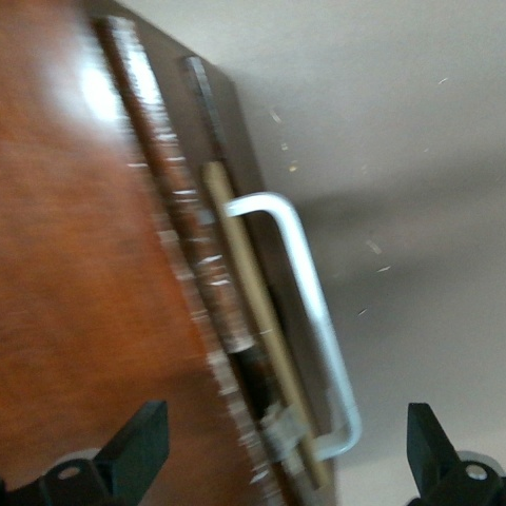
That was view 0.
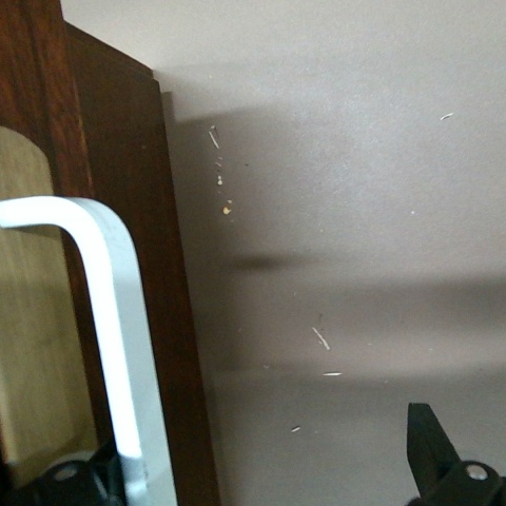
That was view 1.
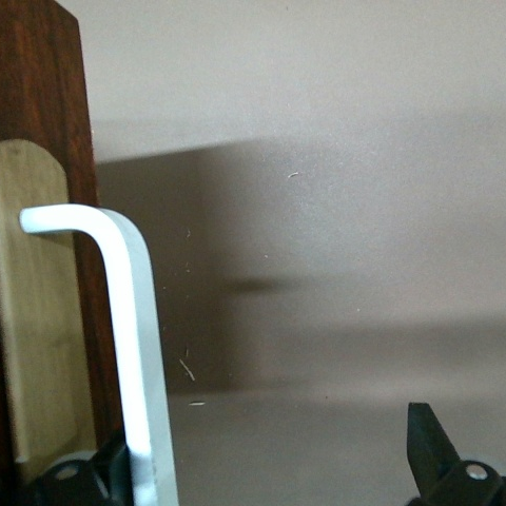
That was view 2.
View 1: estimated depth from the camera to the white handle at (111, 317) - 10.9 centimetres.
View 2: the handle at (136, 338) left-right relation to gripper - Left.
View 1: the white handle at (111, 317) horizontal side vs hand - Left.
